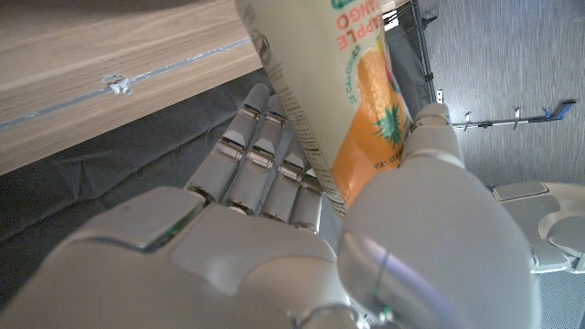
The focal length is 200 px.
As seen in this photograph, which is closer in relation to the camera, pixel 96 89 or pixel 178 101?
pixel 96 89

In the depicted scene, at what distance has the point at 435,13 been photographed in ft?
4.443

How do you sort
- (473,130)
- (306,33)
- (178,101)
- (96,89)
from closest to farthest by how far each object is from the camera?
(306,33) < (96,89) < (178,101) < (473,130)

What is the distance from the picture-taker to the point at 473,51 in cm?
131.2

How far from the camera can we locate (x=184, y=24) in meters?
0.168

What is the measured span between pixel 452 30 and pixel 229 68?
1639mm

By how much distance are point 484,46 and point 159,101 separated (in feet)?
5.804

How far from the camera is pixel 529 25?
3.534 ft

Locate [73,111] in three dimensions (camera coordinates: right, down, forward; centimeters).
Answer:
(-25.4, -6.4, 23.2)

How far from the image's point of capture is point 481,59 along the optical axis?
1301mm

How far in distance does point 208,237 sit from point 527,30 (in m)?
1.787

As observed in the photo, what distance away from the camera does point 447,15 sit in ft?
4.323

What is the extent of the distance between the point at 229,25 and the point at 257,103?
0.140 meters

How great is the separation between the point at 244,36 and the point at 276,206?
24.0cm

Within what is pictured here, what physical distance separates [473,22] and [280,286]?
1.824 m

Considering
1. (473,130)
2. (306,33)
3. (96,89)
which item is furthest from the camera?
(473,130)

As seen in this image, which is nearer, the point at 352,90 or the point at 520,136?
the point at 352,90

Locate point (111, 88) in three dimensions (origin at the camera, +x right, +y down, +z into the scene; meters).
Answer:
(-0.199, -0.083, 0.219)

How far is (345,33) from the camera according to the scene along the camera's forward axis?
0.232 ft

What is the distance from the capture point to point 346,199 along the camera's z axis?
0.344 ft

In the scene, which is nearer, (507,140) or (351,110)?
(351,110)

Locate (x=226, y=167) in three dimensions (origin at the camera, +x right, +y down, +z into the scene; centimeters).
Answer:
(-3.4, -0.2, 10.0)

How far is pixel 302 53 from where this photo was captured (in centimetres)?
7.6
